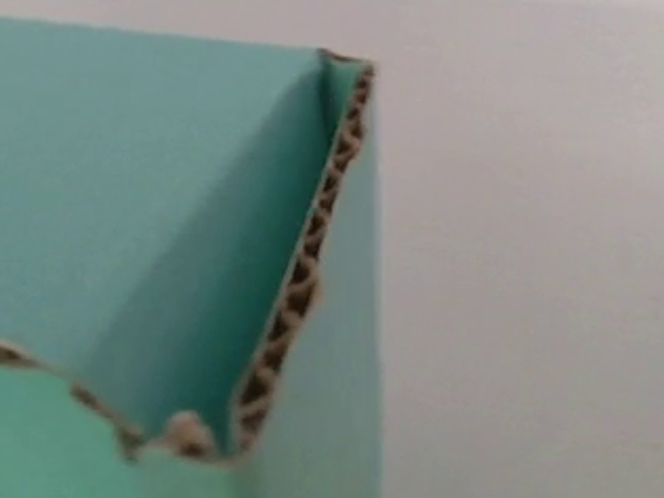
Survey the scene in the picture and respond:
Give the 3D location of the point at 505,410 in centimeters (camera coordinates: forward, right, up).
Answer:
(17.2, 3.6, -3.4)

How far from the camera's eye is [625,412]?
167 millimetres

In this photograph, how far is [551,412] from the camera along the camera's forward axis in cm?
17.0

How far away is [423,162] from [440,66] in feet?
0.087

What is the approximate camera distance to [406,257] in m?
0.189

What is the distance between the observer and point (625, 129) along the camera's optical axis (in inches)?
7.42

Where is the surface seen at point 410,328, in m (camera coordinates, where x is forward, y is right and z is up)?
(0.183, 0.017, -0.018)

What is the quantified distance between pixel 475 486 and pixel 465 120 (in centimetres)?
8.5

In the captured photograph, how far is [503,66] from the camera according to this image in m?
0.201

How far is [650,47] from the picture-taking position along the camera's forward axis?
0.194 m

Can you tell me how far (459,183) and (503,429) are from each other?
5.7 cm

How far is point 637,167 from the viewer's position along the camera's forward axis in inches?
7.28

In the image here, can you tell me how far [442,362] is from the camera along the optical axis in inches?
7.03

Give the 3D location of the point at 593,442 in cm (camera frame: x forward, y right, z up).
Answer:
(16.6, 5.3, -3.9)

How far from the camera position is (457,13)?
0.685 ft
